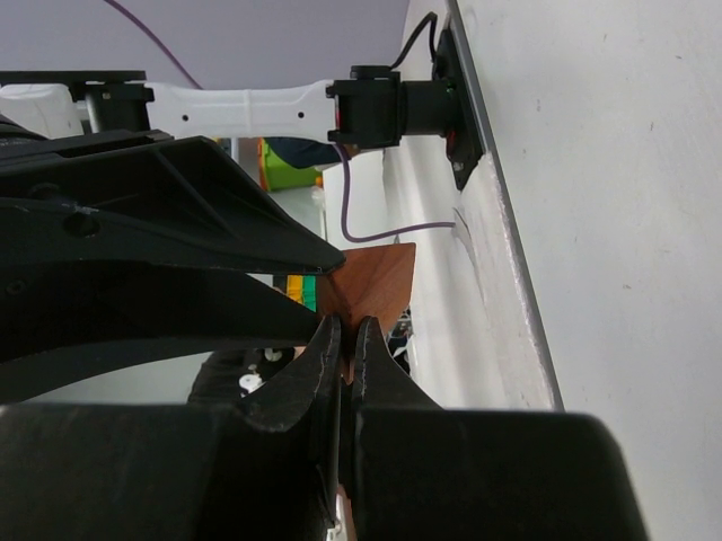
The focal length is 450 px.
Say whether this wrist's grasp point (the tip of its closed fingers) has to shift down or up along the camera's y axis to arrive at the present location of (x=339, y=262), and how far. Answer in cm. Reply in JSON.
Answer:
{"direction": "up", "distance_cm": 2.1}

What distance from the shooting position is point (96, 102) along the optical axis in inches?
17.18

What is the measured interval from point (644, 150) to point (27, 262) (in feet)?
0.90

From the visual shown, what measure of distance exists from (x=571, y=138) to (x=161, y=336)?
0.28 meters

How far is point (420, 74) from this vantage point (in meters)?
0.70

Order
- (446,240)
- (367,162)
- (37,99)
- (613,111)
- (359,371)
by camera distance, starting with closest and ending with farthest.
(359,371) → (613,111) → (37,99) → (446,240) → (367,162)

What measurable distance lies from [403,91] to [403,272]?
0.38 meters

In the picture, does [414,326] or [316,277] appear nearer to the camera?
[316,277]

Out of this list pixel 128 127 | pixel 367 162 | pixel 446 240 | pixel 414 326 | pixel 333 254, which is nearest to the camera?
pixel 333 254

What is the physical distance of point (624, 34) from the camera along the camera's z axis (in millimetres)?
242

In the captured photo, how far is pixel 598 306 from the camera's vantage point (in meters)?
0.28

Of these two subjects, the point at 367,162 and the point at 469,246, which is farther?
the point at 367,162

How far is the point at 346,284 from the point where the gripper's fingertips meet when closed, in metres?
0.01

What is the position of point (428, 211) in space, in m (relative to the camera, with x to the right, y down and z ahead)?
(0.095, -0.093, 0.728)

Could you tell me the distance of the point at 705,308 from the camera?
7.96 inches

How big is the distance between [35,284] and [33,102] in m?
0.32

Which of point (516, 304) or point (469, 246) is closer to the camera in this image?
point (516, 304)

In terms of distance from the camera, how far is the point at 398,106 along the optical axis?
0.49m

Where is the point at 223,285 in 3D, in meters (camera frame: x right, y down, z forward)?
(-0.061, 0.007, 0.186)

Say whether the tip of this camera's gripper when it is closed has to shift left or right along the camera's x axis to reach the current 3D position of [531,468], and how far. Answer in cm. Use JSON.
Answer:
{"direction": "right", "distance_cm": 1.7}

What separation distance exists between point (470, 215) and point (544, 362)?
0.646ft

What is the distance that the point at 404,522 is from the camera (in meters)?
0.03

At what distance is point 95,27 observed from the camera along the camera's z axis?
683 mm

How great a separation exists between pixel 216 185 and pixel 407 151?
71.5 centimetres

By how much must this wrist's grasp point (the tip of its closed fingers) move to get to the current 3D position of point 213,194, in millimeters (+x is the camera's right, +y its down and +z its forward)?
(-54, -47, 20)

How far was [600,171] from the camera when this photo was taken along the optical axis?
0.27 m

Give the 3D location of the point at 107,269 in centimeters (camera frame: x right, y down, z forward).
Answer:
(-10.2, 0.1, 17.2)
